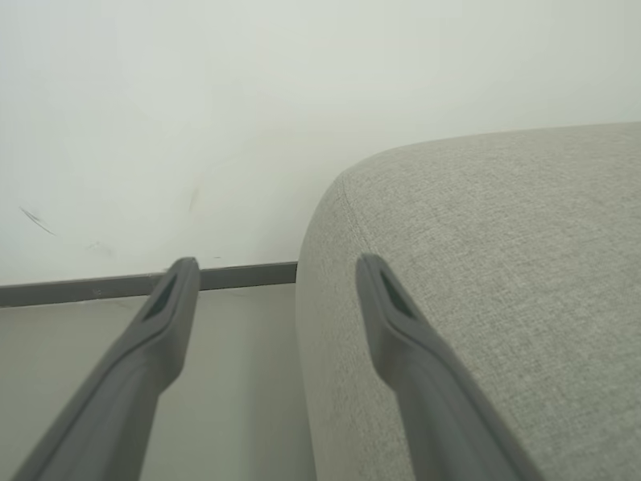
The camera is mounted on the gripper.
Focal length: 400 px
Operator: What's the 3D distance the pale wall at (223, 86) to the dark baseboard at (62, 293)?
Robot: Roughly 481 mm
Operator: Which is farther away in this picture, the pale wall at (223, 86) or the dark baseboard at (62, 293)?
Robot: The dark baseboard
Operator: What's nearer the camera in this picture, the surface at (390, 122) or the surface at (447, 251)?
Robot: The surface at (447, 251)
Operator: which is deeper the surface at (41, 49) or the surface at (614, 158)
Robot: The surface at (41, 49)
Operator: What's the spatial distance between the surface at (350, 36) and the surface at (614, 158)?
Robot: Roughly 378 mm
